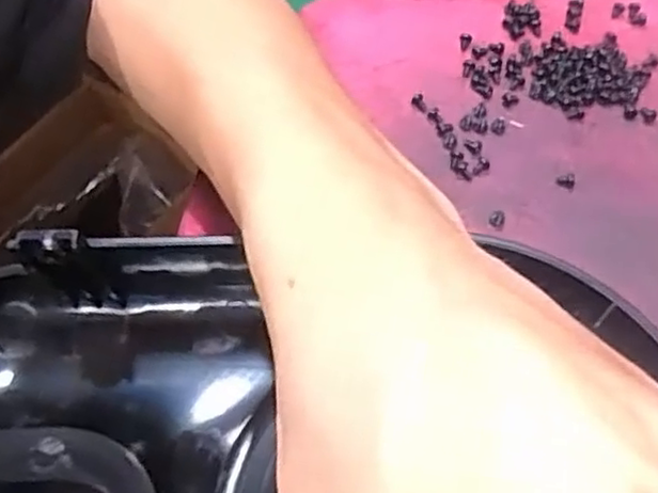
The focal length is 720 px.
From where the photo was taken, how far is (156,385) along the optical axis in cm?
22.8

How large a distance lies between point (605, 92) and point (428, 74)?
0.223 feet

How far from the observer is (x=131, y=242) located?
8.03 inches

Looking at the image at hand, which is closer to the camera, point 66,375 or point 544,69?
point 66,375

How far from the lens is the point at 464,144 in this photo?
257 mm

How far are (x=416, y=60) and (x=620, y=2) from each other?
0.090m

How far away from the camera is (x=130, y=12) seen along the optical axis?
0.235m

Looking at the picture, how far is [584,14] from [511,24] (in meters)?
0.030

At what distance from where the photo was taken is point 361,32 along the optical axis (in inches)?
11.03

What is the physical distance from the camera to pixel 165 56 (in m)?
0.217

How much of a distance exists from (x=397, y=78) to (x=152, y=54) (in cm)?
9.4

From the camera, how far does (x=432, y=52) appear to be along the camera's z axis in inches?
10.84

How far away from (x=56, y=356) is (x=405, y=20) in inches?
6.82

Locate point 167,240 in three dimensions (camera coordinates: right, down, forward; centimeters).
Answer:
(-4.3, -0.3, 20.3)

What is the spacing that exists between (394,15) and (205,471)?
180 millimetres

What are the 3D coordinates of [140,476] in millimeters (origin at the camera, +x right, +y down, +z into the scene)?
(-48, 58, 204)

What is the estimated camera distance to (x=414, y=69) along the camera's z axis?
0.272 meters

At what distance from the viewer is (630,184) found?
249 mm

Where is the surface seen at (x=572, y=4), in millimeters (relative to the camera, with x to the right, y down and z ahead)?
(100, -100, 279)

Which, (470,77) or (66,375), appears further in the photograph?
(470,77)
